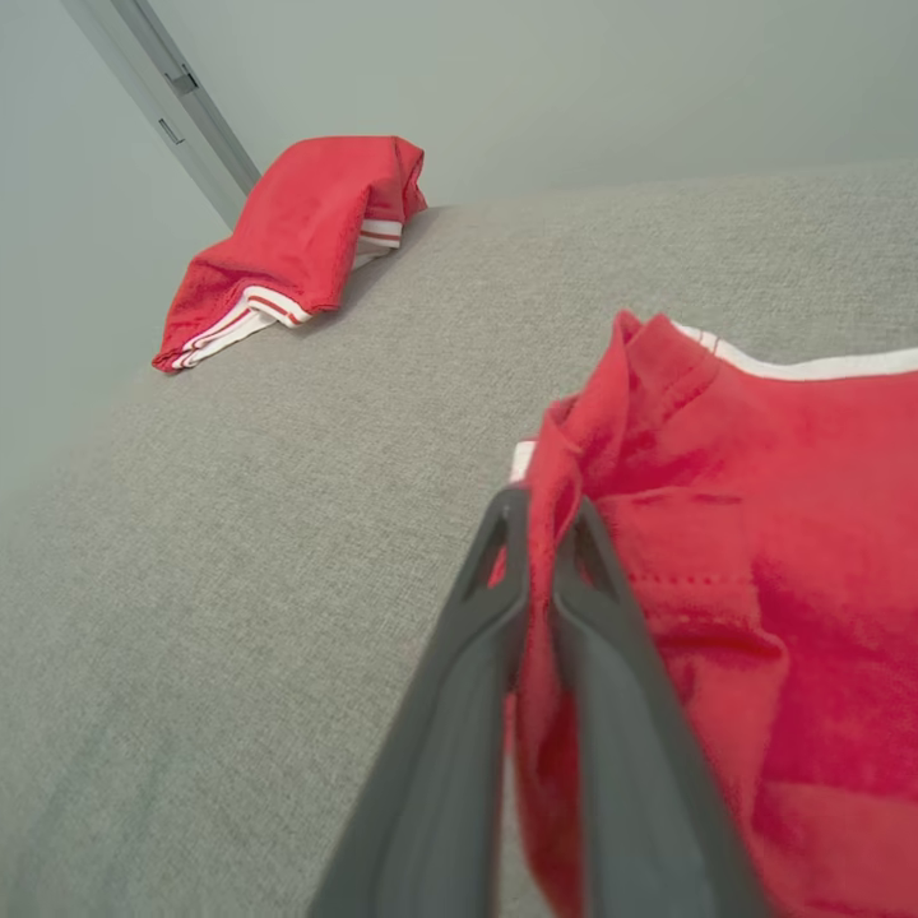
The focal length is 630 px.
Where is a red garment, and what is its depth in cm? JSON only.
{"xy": [334, 199], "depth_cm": 42.0}
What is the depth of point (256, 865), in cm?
18.3
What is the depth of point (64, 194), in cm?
78.2
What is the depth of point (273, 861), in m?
0.181
